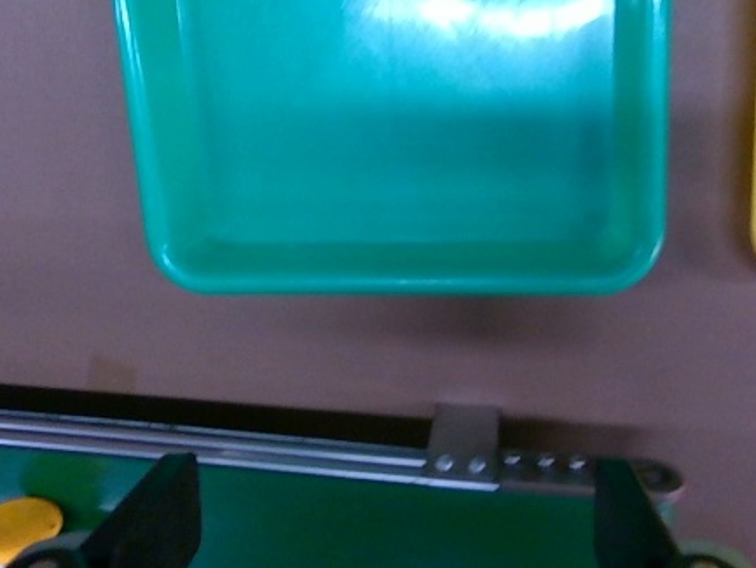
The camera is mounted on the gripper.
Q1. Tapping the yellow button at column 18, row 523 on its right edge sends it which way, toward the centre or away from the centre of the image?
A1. Away from the centre.

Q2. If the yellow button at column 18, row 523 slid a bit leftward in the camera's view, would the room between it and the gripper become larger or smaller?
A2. Larger.

